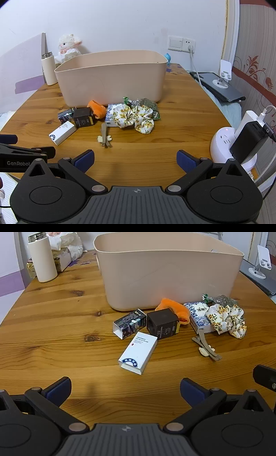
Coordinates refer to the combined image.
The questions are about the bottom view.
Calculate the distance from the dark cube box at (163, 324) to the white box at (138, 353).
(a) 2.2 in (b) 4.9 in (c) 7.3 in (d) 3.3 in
a
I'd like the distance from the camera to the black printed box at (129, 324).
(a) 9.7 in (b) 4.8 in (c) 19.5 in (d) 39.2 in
a
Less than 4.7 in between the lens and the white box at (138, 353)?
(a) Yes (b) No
b
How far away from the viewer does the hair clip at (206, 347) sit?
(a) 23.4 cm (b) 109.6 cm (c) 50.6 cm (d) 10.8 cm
a
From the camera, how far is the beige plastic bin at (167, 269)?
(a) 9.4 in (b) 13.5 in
a
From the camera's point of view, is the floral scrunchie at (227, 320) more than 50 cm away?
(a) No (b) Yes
a
